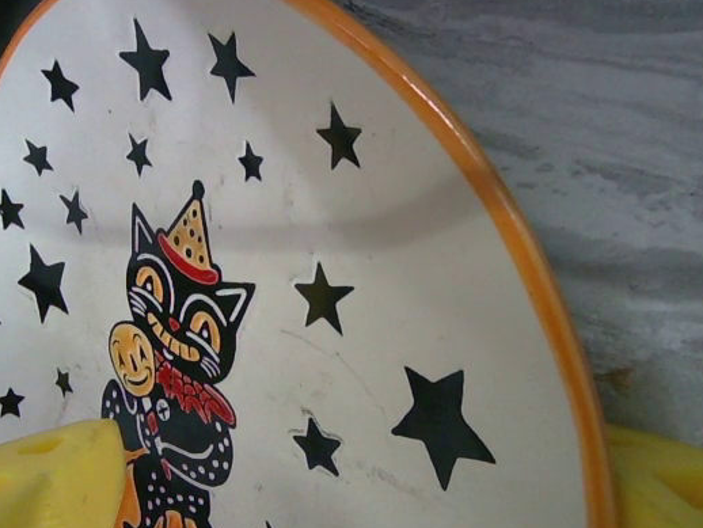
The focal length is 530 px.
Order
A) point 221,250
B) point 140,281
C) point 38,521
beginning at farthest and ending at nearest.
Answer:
point 140,281, point 221,250, point 38,521

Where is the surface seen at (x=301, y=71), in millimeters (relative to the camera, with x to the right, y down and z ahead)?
(-9, -34, 91)

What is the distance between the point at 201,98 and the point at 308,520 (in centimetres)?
9.8

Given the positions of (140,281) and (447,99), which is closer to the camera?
(447,99)

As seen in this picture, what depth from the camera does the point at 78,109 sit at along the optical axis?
14.5 centimetres

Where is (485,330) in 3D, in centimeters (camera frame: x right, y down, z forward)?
(2.0, 1.0, 7.9)

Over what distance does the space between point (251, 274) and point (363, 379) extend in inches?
1.41

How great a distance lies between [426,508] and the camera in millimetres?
98

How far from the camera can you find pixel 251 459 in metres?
0.131

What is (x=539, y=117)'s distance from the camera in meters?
0.090

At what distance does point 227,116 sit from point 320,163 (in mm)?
28

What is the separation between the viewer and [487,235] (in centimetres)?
7.2

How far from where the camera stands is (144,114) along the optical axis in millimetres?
131

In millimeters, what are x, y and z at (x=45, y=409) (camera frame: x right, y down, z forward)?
(-112, 53, 189)

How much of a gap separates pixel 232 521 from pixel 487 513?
7.8 centimetres

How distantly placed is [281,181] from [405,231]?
3.2 centimetres

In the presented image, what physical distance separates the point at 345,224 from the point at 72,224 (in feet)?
0.362

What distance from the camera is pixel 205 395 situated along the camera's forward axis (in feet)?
0.460

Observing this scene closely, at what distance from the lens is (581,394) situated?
6.8 cm

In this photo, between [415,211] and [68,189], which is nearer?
[415,211]

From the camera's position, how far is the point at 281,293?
115 millimetres

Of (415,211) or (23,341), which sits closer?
(415,211)

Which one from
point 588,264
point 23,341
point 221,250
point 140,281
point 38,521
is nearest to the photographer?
point 38,521
